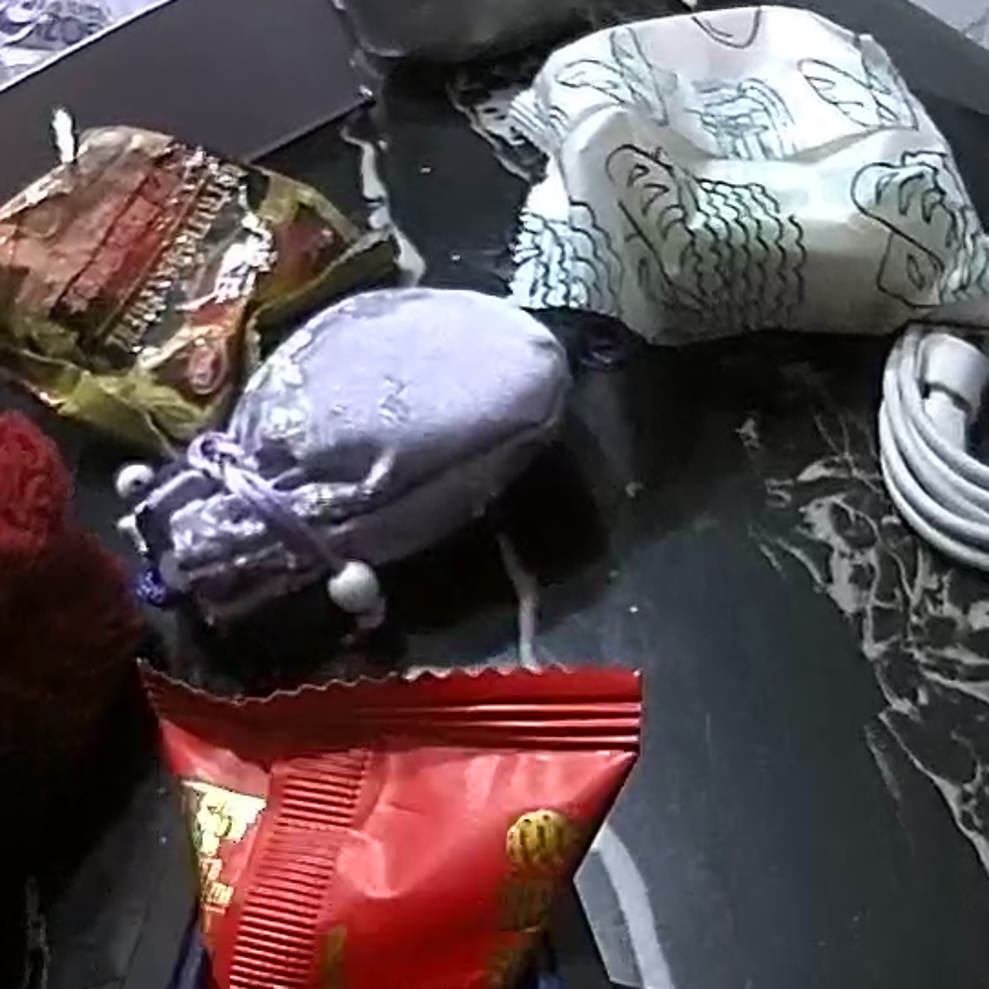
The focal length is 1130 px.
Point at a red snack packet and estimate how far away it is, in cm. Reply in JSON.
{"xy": [393, 927], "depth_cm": 9.8}
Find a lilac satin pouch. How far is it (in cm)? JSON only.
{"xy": [393, 435], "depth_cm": 16.9}
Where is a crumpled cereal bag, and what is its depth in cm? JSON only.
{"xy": [137, 261], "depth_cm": 23.1}
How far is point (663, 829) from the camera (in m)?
0.146
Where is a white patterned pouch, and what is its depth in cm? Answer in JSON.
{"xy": [758, 179], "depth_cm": 17.7}
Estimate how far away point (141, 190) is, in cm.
23.3
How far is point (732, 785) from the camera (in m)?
0.147
